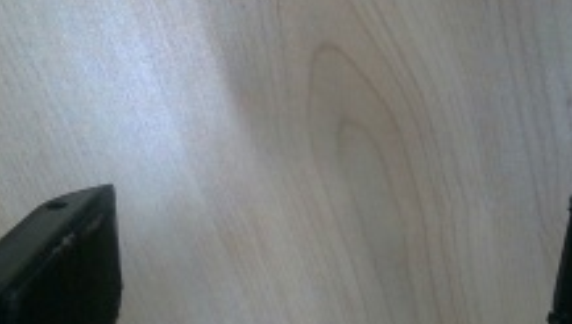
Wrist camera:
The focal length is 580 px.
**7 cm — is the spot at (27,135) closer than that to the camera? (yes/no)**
no

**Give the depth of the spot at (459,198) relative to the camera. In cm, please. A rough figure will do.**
17

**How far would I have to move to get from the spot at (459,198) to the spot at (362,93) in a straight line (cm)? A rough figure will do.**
4

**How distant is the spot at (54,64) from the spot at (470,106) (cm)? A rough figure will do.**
12

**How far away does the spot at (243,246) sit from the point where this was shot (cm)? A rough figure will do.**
17

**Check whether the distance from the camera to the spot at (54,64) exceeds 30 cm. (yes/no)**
no

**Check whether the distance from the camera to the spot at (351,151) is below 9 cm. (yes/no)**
no

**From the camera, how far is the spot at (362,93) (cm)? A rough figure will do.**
16

